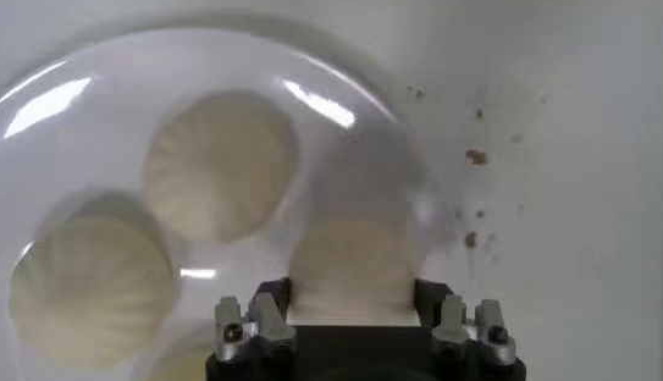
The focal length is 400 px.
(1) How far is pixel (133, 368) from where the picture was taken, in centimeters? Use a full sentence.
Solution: Pixel (133, 368) lies at roughly 24.4 centimeters from the camera.
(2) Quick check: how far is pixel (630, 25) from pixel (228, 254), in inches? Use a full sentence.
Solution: The real-world distance between pixel (630, 25) and pixel (228, 254) is approximately 13.1 inches.
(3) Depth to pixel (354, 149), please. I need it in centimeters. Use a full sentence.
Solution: In camera coordinates, pixel (354, 149) has a depth of 25.5 centimeters.
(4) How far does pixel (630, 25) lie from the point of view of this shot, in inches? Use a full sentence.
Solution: Pixel (630, 25) has a depth from the camera of 11.4 inches.
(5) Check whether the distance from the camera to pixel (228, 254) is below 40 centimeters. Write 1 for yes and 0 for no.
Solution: 1
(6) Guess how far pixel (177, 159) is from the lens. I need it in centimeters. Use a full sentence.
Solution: The camera is separated from pixel (177, 159) by 23.2 centimeters.
